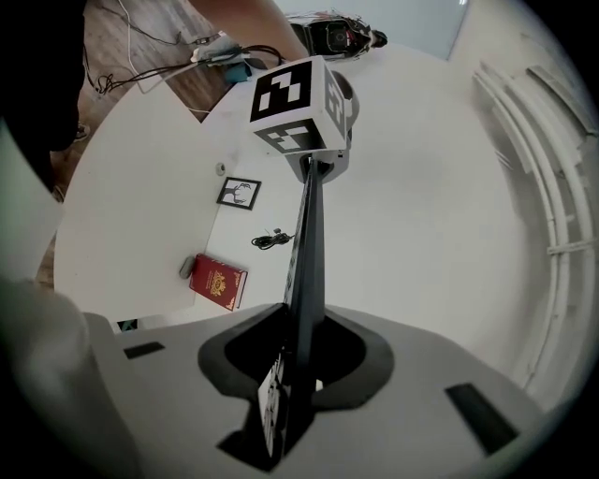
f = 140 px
From the camera's viewpoint, is the spot at pixel (185, 292) closer in than the spot at pixel (177, 224)?
(A) Yes
(B) No
Answer: (B)
How far back from the lens is the spot at pixel (297, 193)?
(A) 291 mm
(B) 650 mm
(C) 435 mm
(D) 972 mm
Answer: (B)
What depth would a depth sensor at the camera report for the spot at pixel (392, 212)?
(A) 158 mm
(B) 364 mm
(C) 552 mm
(D) 240 mm
Answer: (C)
How far from the spot at pixel (177, 224) is the spot at pixel (241, 226)?
(A) 485 mm
(B) 304 mm
Answer: (B)
Estimate the camera's range to the spot at pixel (241, 226).
(A) 672 mm
(B) 1190 mm
Answer: (A)
What depth would a depth sensor at the camera report for the spot at pixel (358, 191)?
(A) 391 mm
(B) 171 mm
(C) 259 mm
(D) 590 mm
Answer: (D)
How far does the spot at pixel (227, 289) lie from the point of view of this shot?
(A) 590 mm
(B) 1912 mm
(C) 1062 mm
Answer: (A)
